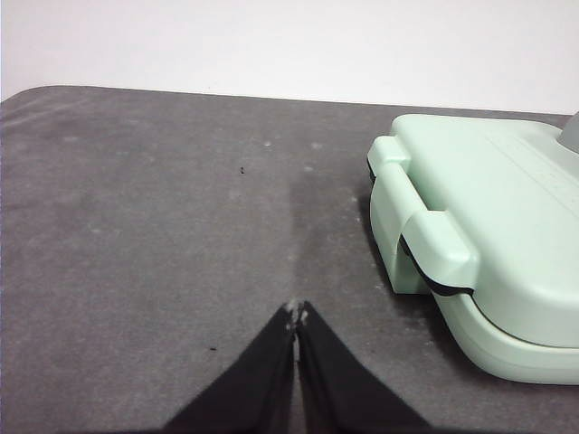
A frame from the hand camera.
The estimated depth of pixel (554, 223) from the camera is 0.24 meters.
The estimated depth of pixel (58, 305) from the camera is 0.27 meters.
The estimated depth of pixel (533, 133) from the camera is 0.37 meters.
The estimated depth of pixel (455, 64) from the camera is 0.69 meters.
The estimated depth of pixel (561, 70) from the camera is 0.71 meters.
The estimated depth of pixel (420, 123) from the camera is 0.37 meters.
